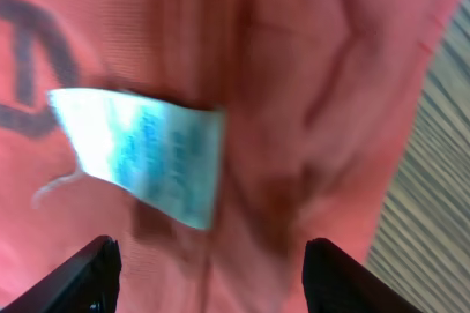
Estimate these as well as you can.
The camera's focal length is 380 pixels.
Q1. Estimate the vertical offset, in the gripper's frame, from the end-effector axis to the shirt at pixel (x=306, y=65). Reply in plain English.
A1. The up/down move of the end effector in its own frame that lines it up with the shirt at pixel (x=306, y=65) is 0.035 metres up.

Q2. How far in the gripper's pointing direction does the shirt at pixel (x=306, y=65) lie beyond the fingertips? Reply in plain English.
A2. Projected onto the approach axis, the distance from the fingertips to the shirt at pixel (x=306, y=65) comes to 0.053 metres.

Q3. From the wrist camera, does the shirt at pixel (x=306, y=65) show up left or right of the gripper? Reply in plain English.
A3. The shirt at pixel (x=306, y=65) lies to the gripper's right.

